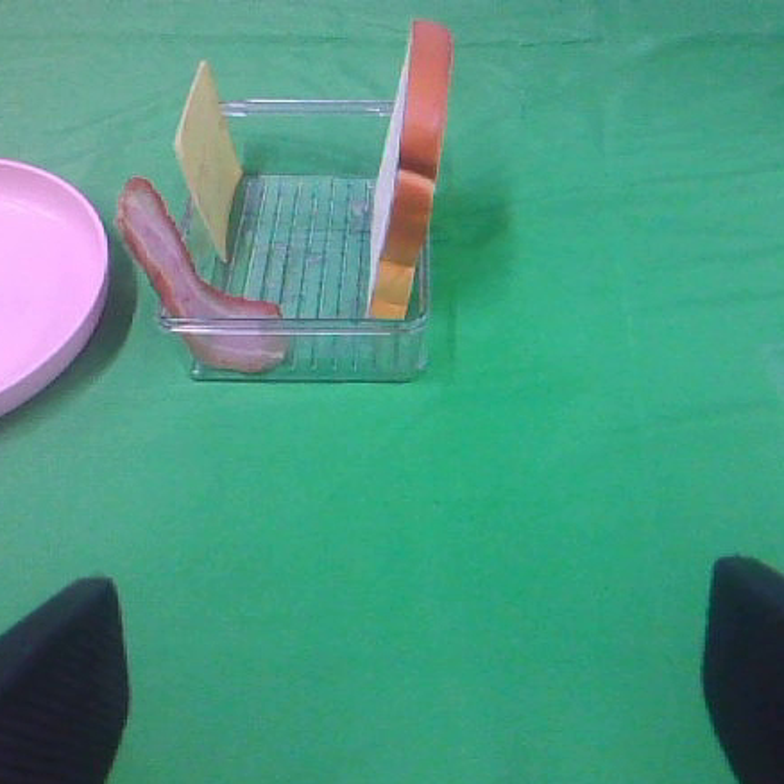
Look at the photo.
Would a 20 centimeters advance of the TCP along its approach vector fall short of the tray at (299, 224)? Yes
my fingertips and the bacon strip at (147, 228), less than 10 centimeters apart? No
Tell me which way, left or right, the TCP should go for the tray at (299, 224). Left
